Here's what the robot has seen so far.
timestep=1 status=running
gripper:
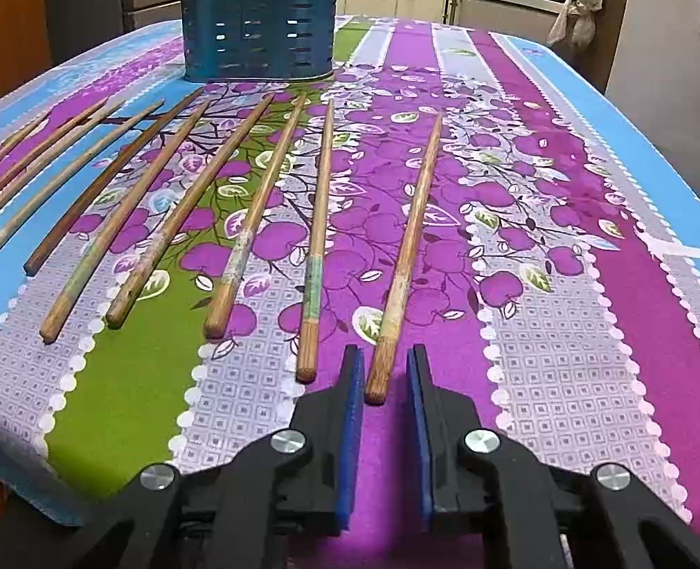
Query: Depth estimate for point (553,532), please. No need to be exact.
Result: Maybe 48 mm.
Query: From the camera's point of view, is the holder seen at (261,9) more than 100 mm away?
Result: Yes
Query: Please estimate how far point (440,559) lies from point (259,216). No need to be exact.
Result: I get 155 mm.
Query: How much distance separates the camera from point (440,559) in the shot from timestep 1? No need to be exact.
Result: I'd say 91 mm.
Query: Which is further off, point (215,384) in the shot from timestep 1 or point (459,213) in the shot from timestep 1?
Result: Farther: point (459,213) in the shot from timestep 1
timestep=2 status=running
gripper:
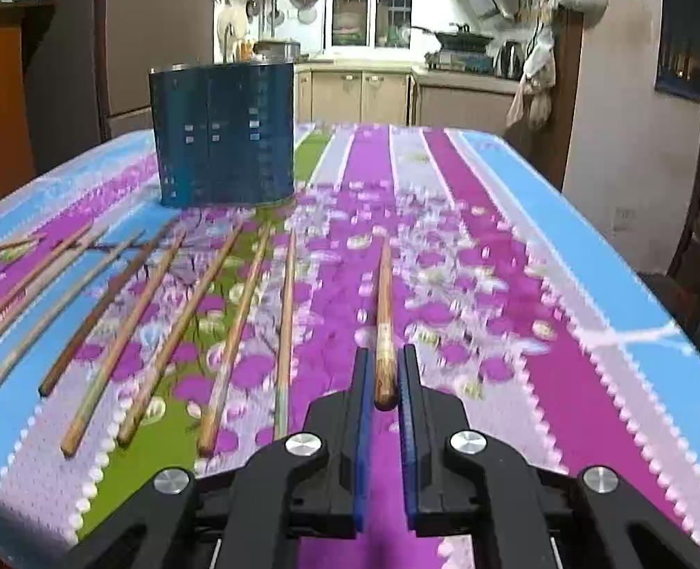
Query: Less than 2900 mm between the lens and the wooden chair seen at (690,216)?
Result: Yes
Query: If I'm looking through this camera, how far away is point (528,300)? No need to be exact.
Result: The camera is 269 mm from point (528,300).
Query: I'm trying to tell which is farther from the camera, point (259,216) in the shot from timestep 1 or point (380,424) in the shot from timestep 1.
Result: Point (259,216) in the shot from timestep 1, by depth.
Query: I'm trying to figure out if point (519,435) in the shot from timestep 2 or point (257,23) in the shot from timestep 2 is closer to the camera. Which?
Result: Should be point (519,435) in the shot from timestep 2.
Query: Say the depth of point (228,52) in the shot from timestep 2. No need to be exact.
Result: Roughly 2613 mm from the viewpoint.
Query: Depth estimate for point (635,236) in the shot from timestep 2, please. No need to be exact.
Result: Maybe 1533 mm.
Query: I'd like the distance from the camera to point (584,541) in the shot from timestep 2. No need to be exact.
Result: That's 52 mm.
